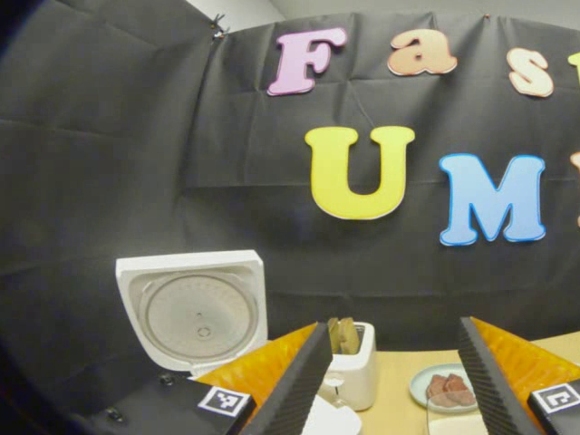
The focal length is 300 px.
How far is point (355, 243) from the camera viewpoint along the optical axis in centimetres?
90.2

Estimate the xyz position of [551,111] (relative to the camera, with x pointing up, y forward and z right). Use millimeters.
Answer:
(419, 610, 846)

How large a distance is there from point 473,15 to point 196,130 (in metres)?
1.25

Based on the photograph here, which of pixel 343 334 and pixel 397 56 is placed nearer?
pixel 343 334

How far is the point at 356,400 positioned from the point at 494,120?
1.01m

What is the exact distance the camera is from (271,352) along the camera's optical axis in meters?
0.12

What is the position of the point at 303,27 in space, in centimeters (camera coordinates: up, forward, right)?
(92.9, 102.7, -2.5)

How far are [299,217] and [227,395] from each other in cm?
89.3

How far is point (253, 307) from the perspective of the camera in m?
0.54

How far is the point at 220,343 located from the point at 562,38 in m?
1.59

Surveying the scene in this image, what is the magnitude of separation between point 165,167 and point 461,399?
4.095ft

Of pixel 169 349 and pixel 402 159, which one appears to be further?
pixel 402 159

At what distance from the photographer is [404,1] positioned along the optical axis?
182.0 cm

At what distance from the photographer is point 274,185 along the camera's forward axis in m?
1.01

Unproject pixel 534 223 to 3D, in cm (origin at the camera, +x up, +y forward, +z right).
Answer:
(-3.4, 65.4, 73.6)

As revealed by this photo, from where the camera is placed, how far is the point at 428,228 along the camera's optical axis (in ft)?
2.66

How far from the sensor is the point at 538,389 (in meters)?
0.06

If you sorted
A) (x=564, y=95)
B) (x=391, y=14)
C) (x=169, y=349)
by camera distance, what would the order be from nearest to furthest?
(x=169, y=349) < (x=564, y=95) < (x=391, y=14)

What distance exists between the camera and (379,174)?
88.5 centimetres

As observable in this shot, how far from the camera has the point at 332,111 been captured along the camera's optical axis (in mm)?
944

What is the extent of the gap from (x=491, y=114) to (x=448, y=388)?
37.05 inches

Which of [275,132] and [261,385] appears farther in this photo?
[275,132]

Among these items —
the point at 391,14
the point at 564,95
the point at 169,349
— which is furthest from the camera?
the point at 391,14
